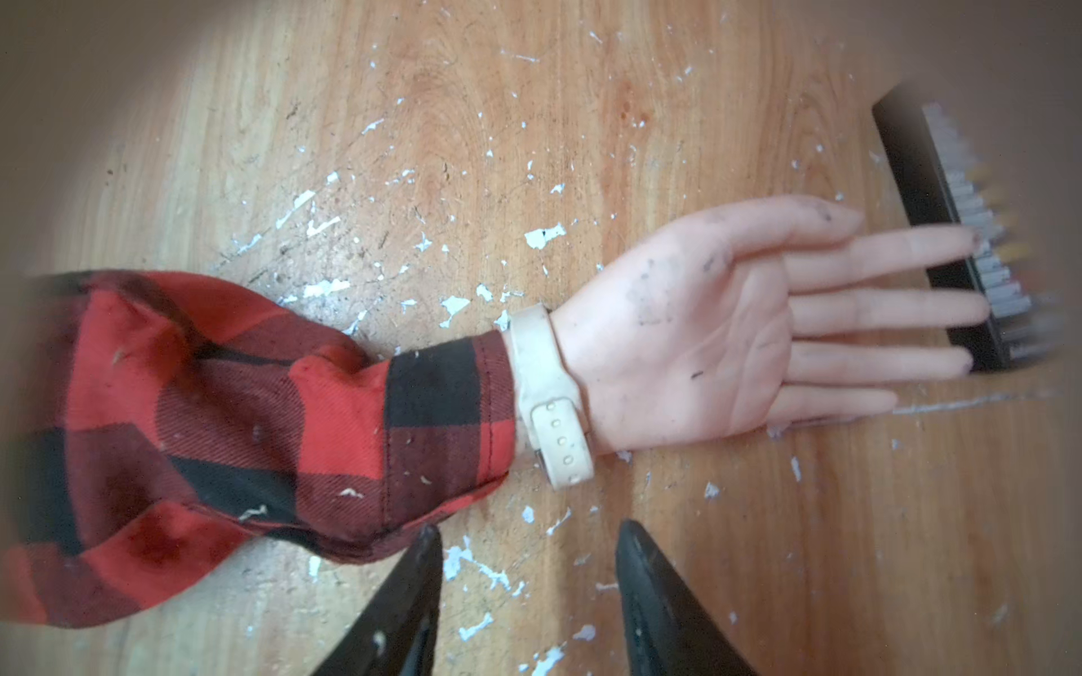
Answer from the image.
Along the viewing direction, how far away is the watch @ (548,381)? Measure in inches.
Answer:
4.9
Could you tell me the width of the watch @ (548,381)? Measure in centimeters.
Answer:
2.1
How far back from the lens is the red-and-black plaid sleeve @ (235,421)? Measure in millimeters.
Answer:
112
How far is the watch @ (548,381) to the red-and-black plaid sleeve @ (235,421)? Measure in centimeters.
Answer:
9.4
